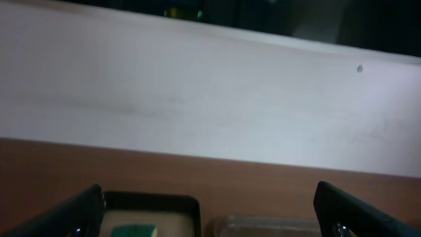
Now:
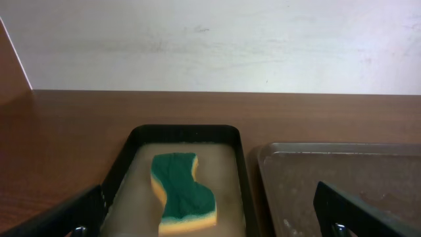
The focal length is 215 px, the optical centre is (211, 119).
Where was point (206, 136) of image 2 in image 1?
[168, 205]
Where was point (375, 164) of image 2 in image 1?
out of view
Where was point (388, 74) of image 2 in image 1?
[331, 152]
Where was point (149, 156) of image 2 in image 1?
[109, 225]
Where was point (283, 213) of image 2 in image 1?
out of view
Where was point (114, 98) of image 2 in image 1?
[80, 153]
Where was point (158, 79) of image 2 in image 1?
[129, 139]
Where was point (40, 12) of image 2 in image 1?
[23, 67]
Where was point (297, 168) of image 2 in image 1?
out of view
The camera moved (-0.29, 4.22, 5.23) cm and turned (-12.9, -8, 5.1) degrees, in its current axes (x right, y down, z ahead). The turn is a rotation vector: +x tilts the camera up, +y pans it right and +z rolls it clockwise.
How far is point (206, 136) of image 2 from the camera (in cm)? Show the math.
Same point in image 1: (168, 205)
Lens distortion: small
Corrected for the turn = (168, 205) rotated by (12.9, 8, -5.1) degrees = (205, 154)
Shift in y = 154 − 136 = 18 px
Pixels from centre = 154 − 119 = 35 px
Depth = (focal length × move down − pixels from centre × move ahead) ÷ shift = (215 × 4.22 − 35 × 5.23) ÷ 18 = (907.3 − 183.05) ÷ 18 = 724.25 ÷ 18 = 40.2 cm
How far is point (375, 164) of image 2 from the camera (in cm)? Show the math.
Same point in image 1: out of view, so can't triangulate
Estimated depth ≈ 36.0 cm
